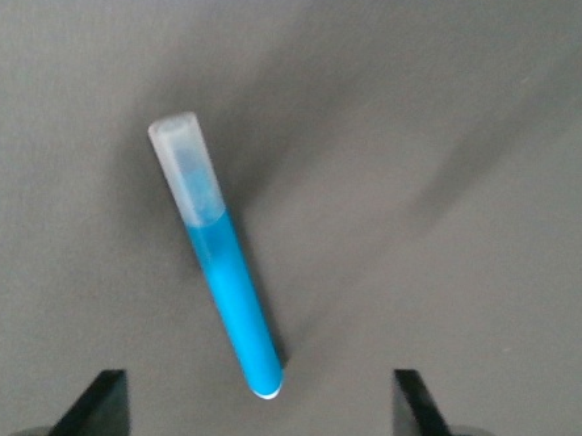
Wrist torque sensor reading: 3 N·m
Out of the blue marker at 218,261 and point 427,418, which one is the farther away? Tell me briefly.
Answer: That's the blue marker at 218,261.
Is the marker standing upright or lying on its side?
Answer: Lying on its side
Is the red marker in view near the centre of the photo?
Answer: The marker in view is blue, not red.
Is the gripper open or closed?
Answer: The gripper is open, with its two fingers spread apart.
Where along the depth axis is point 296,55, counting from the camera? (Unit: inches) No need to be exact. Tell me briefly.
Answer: 6 inches or so.
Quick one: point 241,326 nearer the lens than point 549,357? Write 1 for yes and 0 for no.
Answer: 1
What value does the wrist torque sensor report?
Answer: The wrist torque sensor reports 3 N·m.
